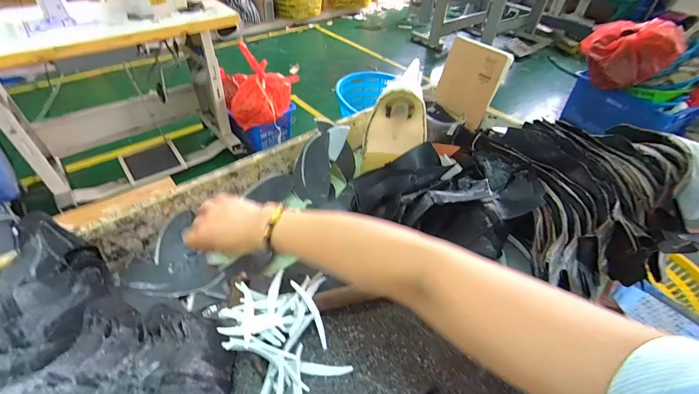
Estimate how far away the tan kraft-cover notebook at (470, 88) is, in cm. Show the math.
Opposite edges: (505, 51), (467, 127)
True size ≈ 19.6 cm
Size in pixels = √((505 − 467)² + (127 − 51)²) = 85 px
Focal length ≈ 330 px
Distance = focal length × true size ÷ size in pixels = 330 × 19.6 ÷ 85 = 76.1 cm
